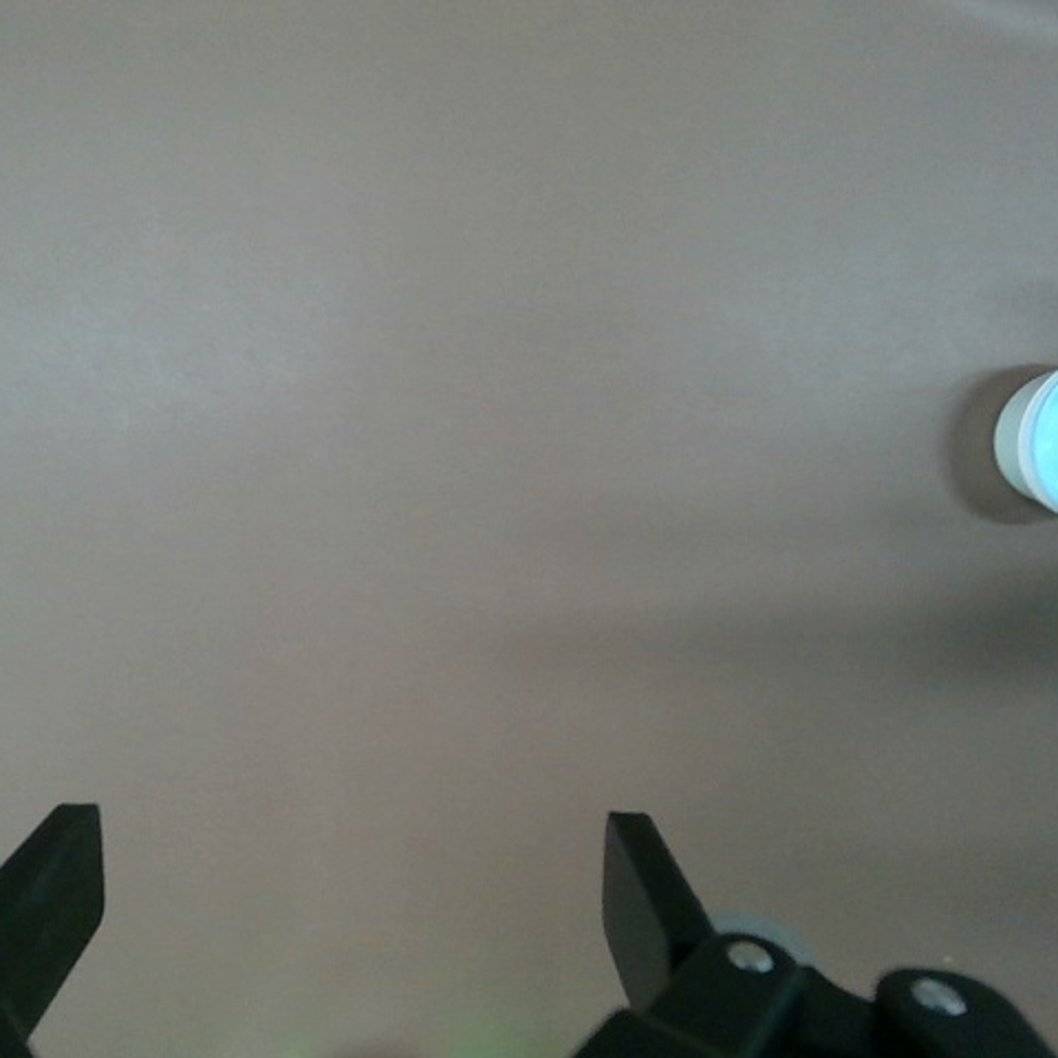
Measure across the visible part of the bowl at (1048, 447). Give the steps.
True span: about 9.8 cm
Edges: (1048, 373), (1048, 510)
Span in pixels = 510 - 373 = 137 px
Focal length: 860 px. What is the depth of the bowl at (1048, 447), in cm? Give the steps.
Depth = focal length * true span / span in pixels = 860 * 9.8 / 137 = 61.5 cm
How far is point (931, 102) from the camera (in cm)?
62.0
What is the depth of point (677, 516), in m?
0.656
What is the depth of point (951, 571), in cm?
66.0
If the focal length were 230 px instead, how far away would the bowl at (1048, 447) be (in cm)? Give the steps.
Depth = focal length * true span / span in pixels = 230 * 9.8 / 137 = 16.5 cm
